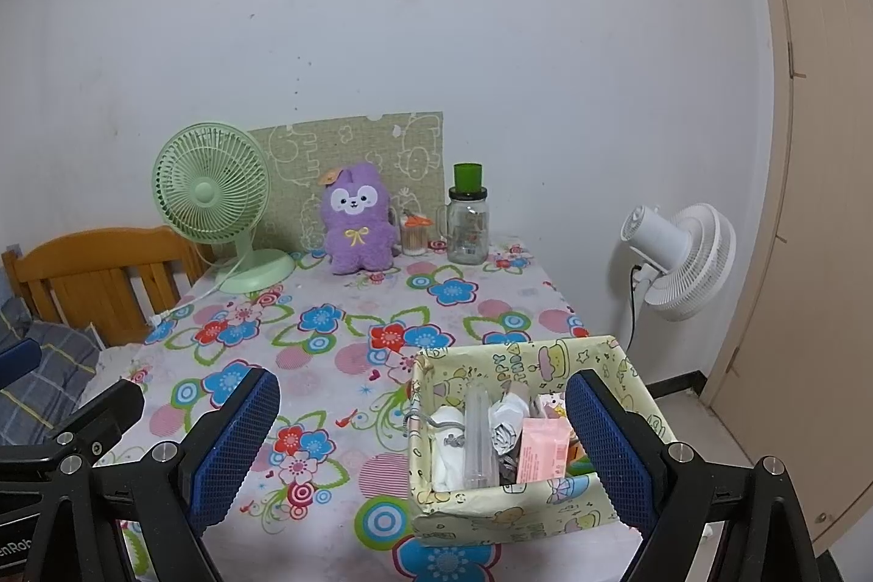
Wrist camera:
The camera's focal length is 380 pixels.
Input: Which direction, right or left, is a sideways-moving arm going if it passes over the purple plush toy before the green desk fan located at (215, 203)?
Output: left
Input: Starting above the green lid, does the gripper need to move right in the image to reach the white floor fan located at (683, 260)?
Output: yes
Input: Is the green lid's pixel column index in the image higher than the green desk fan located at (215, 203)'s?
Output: yes
